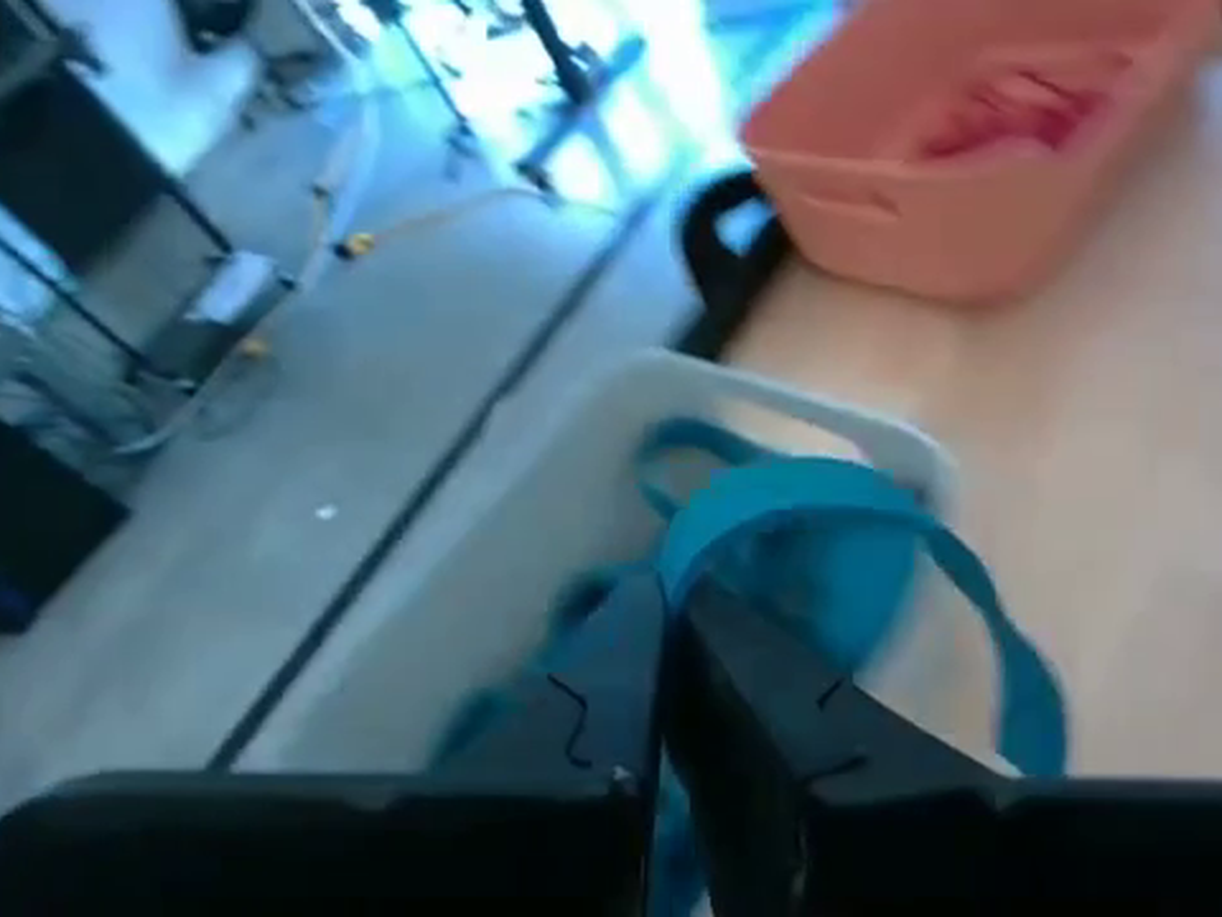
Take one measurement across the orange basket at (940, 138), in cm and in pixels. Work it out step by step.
Actual size ≈ 15.4 cm
Edge pixels: (747, 151), (1134, 151)
Apparent size = 1134 - 747 = 387 px
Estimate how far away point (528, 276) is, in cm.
231.7
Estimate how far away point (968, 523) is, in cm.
28.4
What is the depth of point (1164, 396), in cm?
27.9
